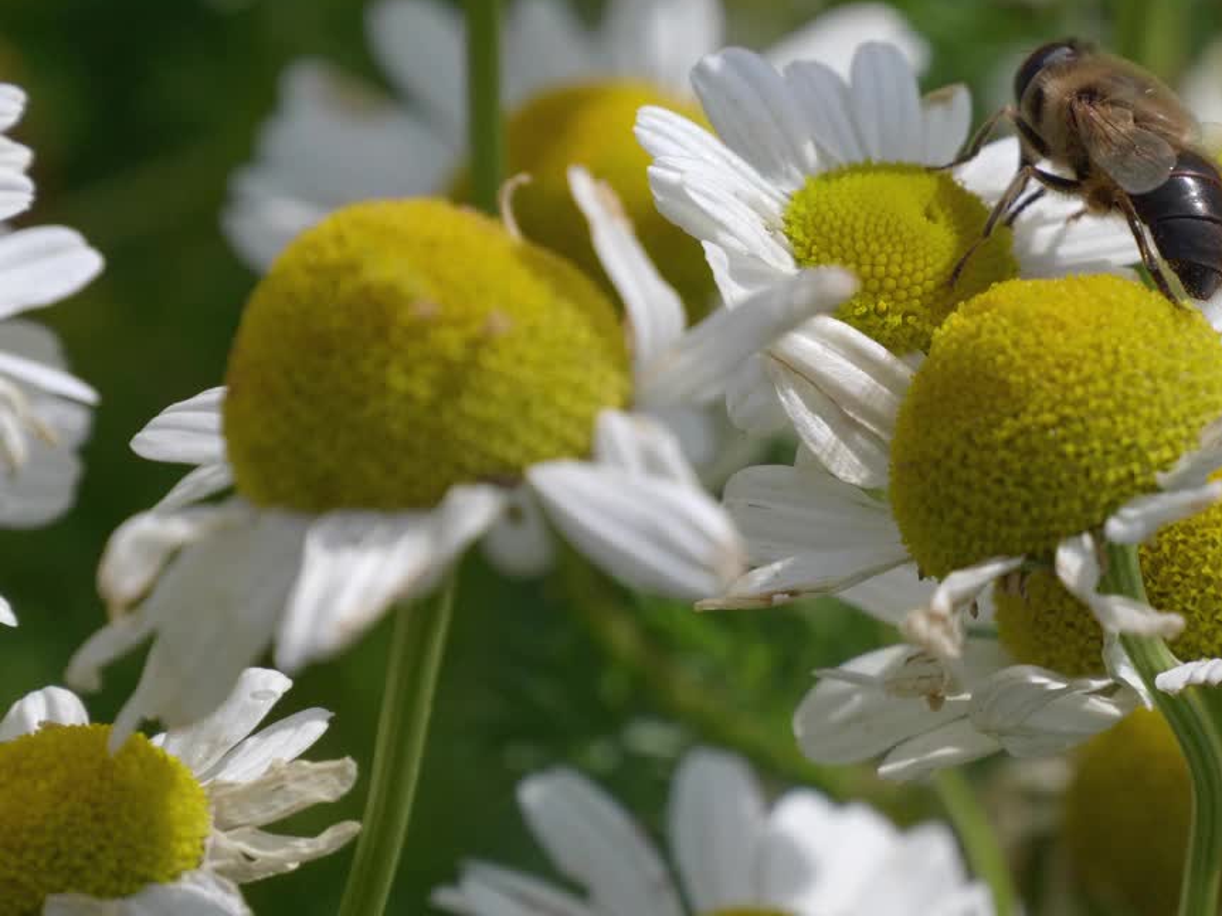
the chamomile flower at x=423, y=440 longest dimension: 2.9 cm
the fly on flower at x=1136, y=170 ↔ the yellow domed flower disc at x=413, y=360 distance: 3.8 cm
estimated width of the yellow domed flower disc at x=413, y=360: 1.4 cm
